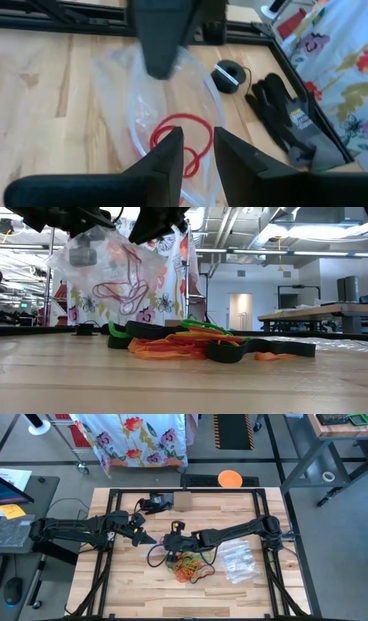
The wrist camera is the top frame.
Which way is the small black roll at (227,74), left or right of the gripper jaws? Right
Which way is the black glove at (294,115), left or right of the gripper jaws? Right
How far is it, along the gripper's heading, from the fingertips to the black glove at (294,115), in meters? 0.261 meters
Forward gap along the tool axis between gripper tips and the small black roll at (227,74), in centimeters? 27.9 centimeters
